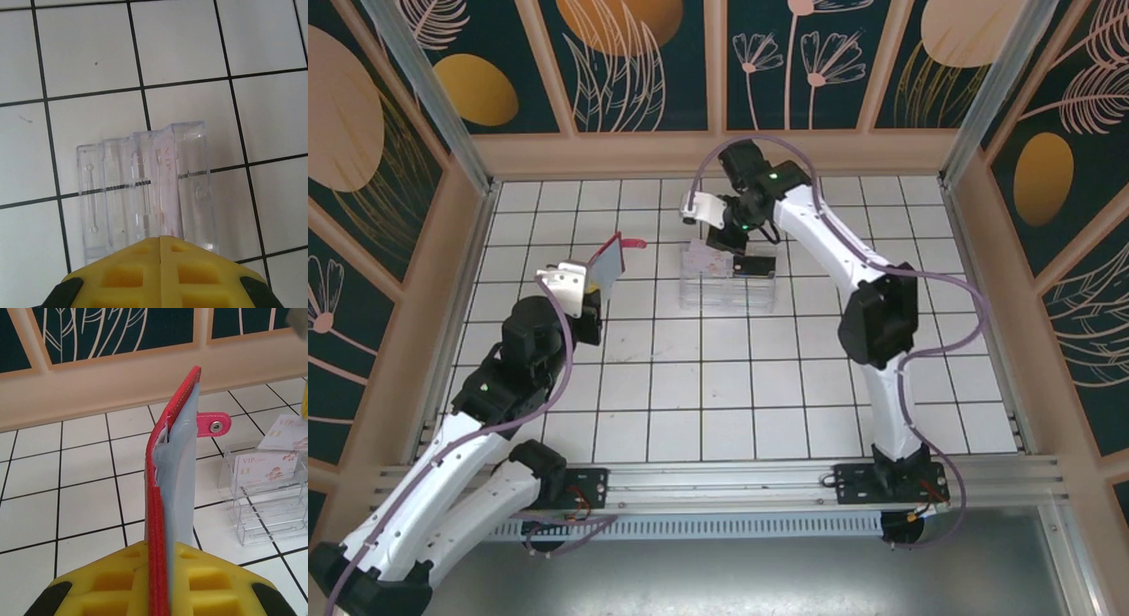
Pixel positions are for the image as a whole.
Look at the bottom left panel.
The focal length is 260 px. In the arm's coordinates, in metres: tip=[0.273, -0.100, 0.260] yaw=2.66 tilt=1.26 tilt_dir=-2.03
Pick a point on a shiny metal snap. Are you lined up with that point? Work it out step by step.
Shiny metal snap: pixel (214, 424)
Spot straight below the gripper: (159, 555)
Gap right in the picture ≈ 0.037 m
Gap up in the picture ≈ 0.096 m
Picture right, in the arm's axes = (cos(yaw), sin(yaw)) = (cos(2.66), sin(2.66)) = (-0.886, 0.463)
Picture up, in the arm's axes = (-sin(yaw), cos(yaw)) = (-0.463, -0.886)
Move = gap right × picture right + gap up × picture up = 0.037 × (-0.886, 0.463) + 0.096 × (-0.463, -0.886) = (-0.077, -0.068) m
Goal = tip + move = (0.273, -0.100) + (-0.077, -0.068) = (0.196, -0.168) m
Length of the move = √((-0.077)² + (-0.068)²) = 0.103 m
Lined up (within 0.02 m)? 0.103 ≥ 0.02, so no
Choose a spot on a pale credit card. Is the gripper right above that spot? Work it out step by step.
Pale credit card: pixel (294, 438)
Spot straight below the gripper: (159, 555)
Gap right in the picture ≈ 0.153 m
Gap up in the picture ≈ 0.191 m
Picture right, in the arm's axes = (cos(yaw), sin(yaw)) = (cos(2.66), sin(2.66)) = (-0.886, 0.463)
Picture up, in the arm's axes = (-sin(yaw), cos(yaw)) = (-0.463, -0.886)
Move = gap right × picture right + gap up × picture up = 0.153 × (-0.886, 0.463) + 0.191 × (-0.463, -0.886) = (-0.224, -0.098) m
Goal = tip + move = (0.273, -0.100) + (-0.224, -0.098) = (0.049, -0.198) m
Length of the move = √((-0.224)² + (-0.098)²) = 0.244 m
Lined up (within 0.02 m)? 0.244 ≥ 0.02, so no
